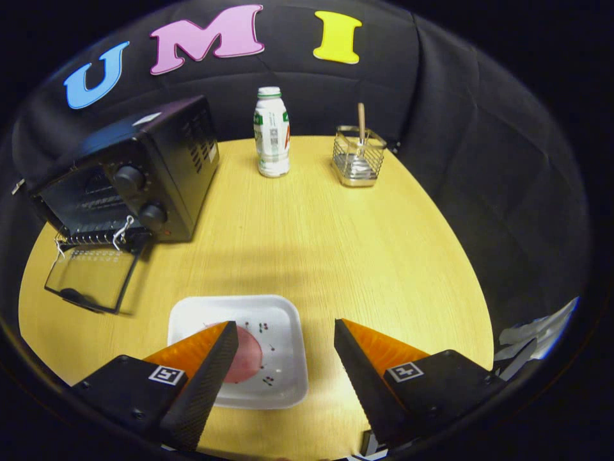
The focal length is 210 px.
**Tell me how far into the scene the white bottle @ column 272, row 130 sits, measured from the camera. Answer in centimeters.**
About 32.4 centimetres.

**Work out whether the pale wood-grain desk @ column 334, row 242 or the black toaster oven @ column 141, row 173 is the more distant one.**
The pale wood-grain desk.

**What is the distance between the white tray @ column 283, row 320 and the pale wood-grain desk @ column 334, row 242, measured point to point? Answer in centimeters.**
About 13.8 centimetres.

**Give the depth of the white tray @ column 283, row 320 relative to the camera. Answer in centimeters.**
About 21.0 centimetres.

